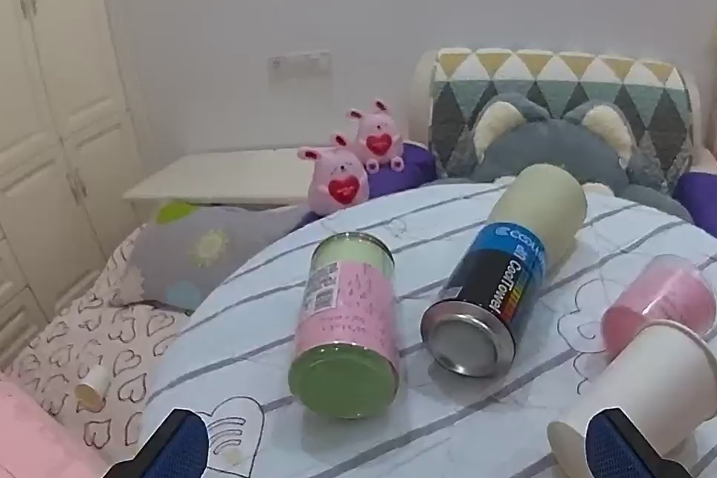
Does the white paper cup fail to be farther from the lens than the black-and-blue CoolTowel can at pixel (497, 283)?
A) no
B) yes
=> B) yes
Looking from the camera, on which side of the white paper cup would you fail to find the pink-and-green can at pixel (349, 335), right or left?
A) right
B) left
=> A) right
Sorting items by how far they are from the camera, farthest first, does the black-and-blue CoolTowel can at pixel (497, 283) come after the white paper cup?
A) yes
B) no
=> B) no
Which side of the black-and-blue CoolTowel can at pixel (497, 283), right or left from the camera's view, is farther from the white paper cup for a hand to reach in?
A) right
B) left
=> B) left
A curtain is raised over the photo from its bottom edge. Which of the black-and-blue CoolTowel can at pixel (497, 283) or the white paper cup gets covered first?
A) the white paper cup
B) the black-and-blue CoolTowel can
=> A) the white paper cup
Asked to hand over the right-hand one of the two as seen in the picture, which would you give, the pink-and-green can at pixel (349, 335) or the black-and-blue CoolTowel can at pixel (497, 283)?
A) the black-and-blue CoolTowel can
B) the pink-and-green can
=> A) the black-and-blue CoolTowel can
